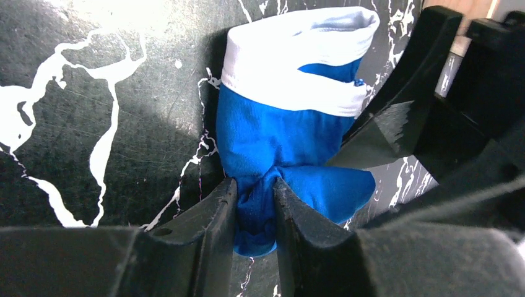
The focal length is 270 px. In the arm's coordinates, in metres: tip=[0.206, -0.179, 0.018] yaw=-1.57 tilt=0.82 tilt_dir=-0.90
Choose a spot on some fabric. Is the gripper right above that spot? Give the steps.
Fabric: pixel (255, 213)
Spot straight below the gripper: (242, 176)
Offset right in the image ≈ -0.012 m (measured in the arm's xy plane; from this camera angle, the point appears right of the landing spot)
Offset up in the image ≈ -0.006 m
Image right, in the arm's axes = (cos(yaw), sin(yaw)) = (cos(-1.57), sin(-1.57)) = (0.001, -1.000)
Image up, in the arm's axes = (-sin(yaw), cos(yaw)) = (1.000, 0.001)
Move = offset right * image right + offset up * image up = -0.012 * (0.001, -1.000) + (-0.006) * (1.000, 0.001) = (-0.006, 0.012) m
Target = tip + move = (0.206, -0.179) + (-0.006, 0.012) = (0.200, -0.167) m
Distance to move = sqrt((-0.006)^2 + 0.012^2) = 0.013 m
Lined up (within 0.02 m)? 0.013 < 0.02, so yes
